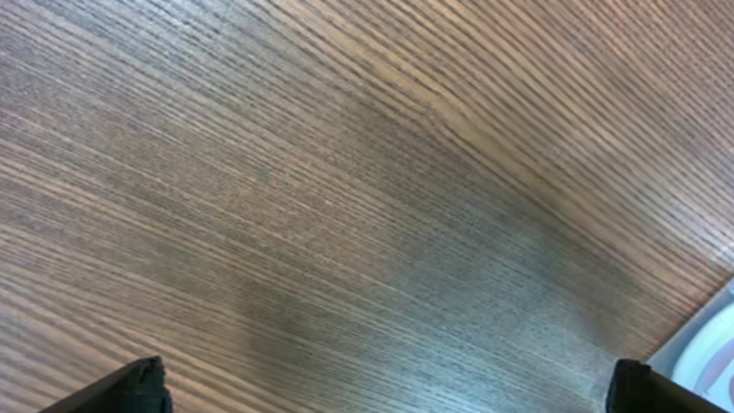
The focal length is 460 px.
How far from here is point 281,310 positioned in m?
0.175

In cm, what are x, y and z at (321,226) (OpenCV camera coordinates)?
(-1.6, 0.7, 16.4)

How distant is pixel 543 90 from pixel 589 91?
1.7 cm

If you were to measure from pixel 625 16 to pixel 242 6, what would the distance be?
121 mm

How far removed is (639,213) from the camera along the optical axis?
0.173 meters

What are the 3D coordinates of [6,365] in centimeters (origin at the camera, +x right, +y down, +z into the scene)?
(-13.3, 5.9, 17.4)

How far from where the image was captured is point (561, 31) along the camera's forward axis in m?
0.147

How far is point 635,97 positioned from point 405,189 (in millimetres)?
87

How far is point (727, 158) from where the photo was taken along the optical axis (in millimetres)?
167

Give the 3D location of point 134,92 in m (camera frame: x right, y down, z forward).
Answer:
(-0.071, -0.035, 0.144)

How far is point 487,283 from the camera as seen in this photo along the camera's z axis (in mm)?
178

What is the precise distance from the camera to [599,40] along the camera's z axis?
0.149m

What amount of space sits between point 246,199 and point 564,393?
163 mm

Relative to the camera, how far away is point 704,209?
6.87 inches

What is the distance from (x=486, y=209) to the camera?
0.548ft

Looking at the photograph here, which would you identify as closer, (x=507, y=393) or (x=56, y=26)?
(x=56, y=26)

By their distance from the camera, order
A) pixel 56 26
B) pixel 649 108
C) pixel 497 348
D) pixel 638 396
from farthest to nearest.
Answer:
pixel 497 348
pixel 649 108
pixel 56 26
pixel 638 396

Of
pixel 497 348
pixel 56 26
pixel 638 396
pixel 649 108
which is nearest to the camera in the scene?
pixel 638 396

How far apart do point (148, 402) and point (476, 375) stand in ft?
0.464

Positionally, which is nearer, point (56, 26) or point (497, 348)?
point (56, 26)

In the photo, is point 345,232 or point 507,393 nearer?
point 345,232

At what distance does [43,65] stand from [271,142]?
0.068 meters

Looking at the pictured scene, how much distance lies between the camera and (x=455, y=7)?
142 millimetres
